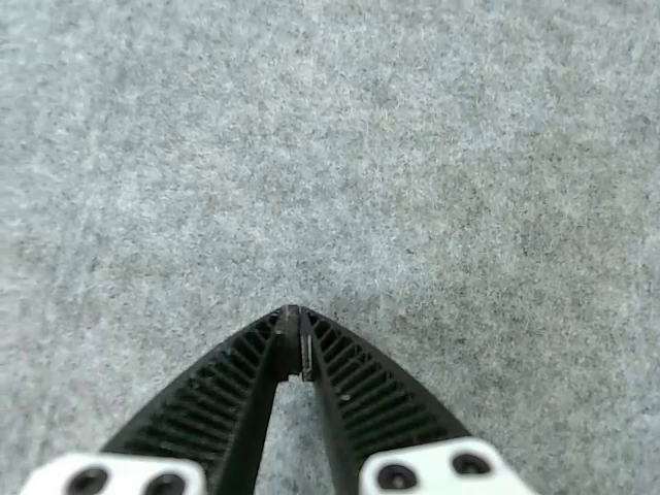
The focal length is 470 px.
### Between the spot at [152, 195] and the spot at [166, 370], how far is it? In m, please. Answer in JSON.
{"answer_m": 0.057}

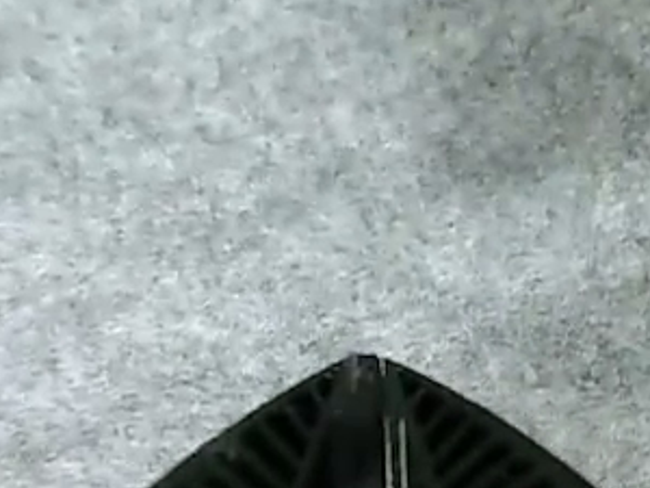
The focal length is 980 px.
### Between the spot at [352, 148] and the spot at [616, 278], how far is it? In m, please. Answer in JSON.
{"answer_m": 0.045}

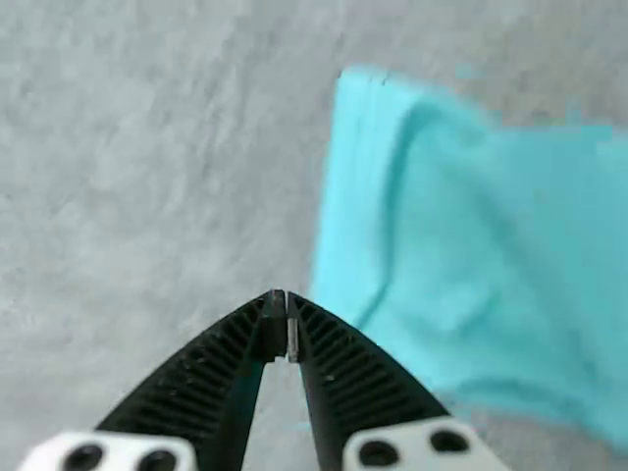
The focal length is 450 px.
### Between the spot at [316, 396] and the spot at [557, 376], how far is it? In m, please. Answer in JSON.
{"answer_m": 0.172}

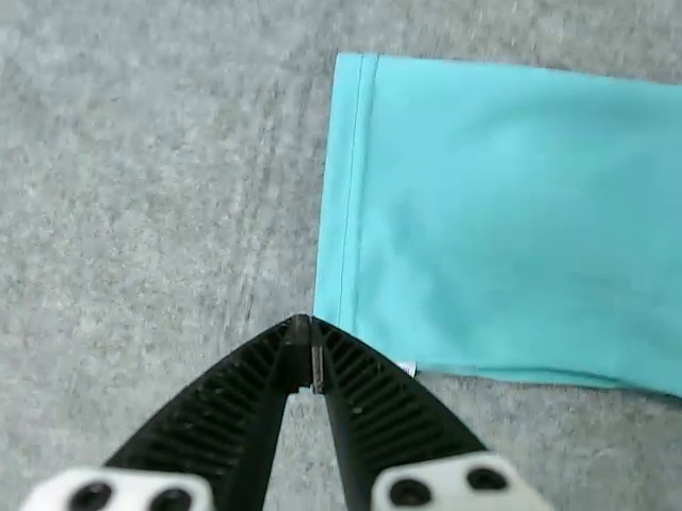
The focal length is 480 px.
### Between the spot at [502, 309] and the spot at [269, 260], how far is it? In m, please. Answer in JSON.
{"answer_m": 0.111}

